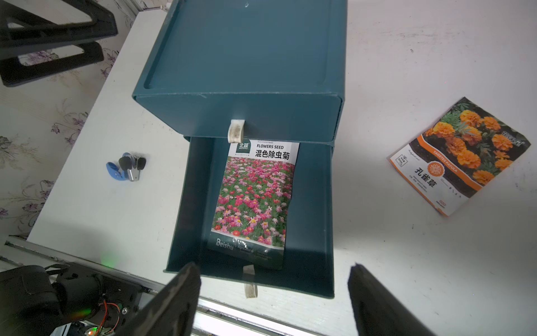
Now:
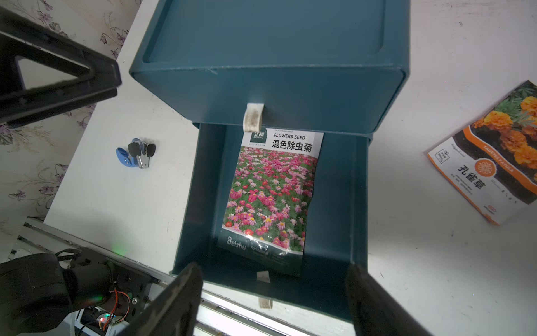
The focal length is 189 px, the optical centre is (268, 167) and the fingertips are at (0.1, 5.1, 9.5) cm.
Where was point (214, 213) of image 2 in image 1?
[203, 218]
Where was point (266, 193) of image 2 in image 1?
[251, 197]
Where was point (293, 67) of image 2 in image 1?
[263, 93]
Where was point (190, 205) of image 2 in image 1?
[182, 211]
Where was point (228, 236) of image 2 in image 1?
[217, 238]
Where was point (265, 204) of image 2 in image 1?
[249, 207]
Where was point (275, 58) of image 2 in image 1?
[250, 86]
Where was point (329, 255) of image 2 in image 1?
[307, 249]
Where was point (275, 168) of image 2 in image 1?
[258, 175]
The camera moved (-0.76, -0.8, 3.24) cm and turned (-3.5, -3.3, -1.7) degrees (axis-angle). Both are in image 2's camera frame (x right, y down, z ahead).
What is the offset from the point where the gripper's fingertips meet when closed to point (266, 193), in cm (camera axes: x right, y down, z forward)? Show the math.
Match in image 1: (251, 197)
Lens distortion: small
Without the rotation = (251, 197) rotated by (3.5, 3.3, 1.7) degrees = (261, 185)
Shift in y = 185 - 193 = -8 px, too small to triangulate
Depth by eye ≈ 23.5 cm
Right of the camera ≈ -0.3 cm
Down from the camera ≈ 3.0 cm
Offset = (right, down, depth) - fingertips = (-0.3, 3.0, 23.5) - (0.1, 5.1, 9.5) = (-0.4, -2.1, 14.0) cm
Between the fingers? no
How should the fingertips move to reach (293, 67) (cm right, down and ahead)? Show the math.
Match in image 1: (263, 93)
Lens distortion: small
Without the rotation = (263, 93) rotated by (3.5, 3.3, 1.7) degrees = (276, 79)
Shift in x = 276 - 293 = -17 px
Pixels from centre = 276 - 268 = 8 px
Depth = (focal length × move right - pixels from centre × move ahead) / shift = (189 × (-0.76) - 8 × 3.24) / (-17) = (-143.64 - 25.92) / (-17) = -169.56 / (-17) = 10.0 cm
Right of the camera ≈ 1.3 cm
Down from the camera ≈ -4.9 cm
Offset = (right, down, depth) - fingertips = (1.3, -4.9, 10.0) - (0.1, 5.1, 9.5) = (1.2, -10.0, 0.5) cm
Between the fingers? no
